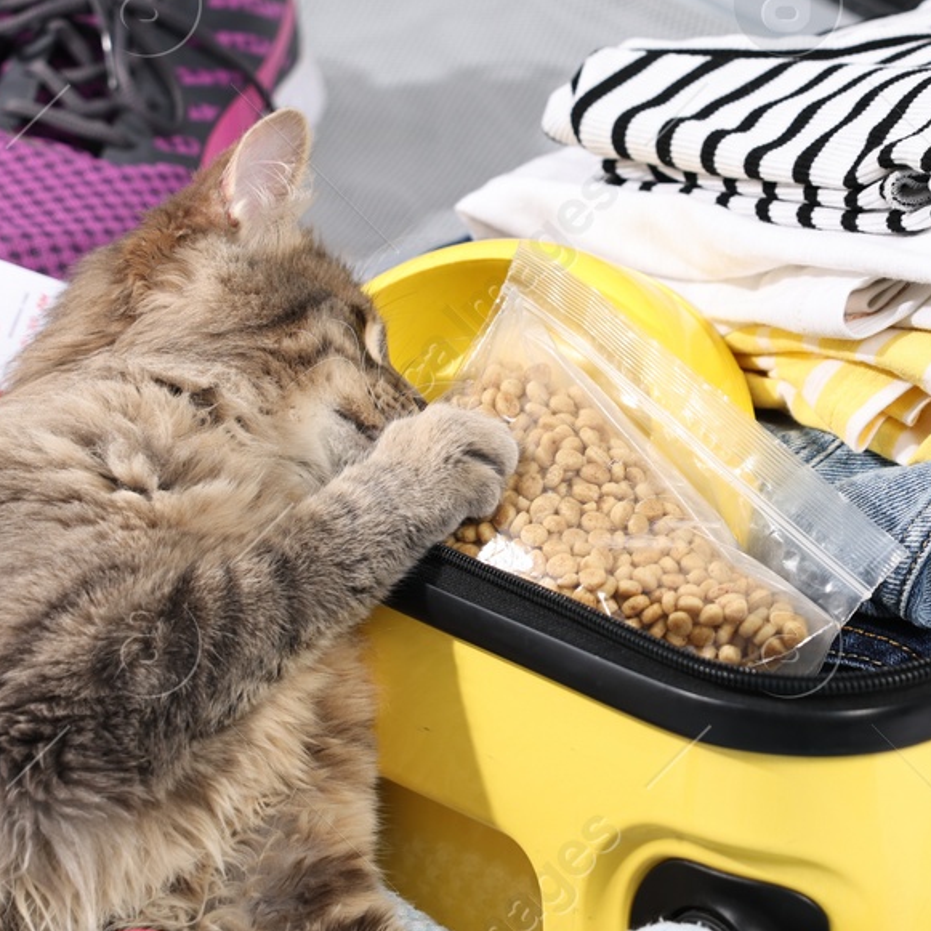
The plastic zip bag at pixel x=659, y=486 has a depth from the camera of 0.92 meters.
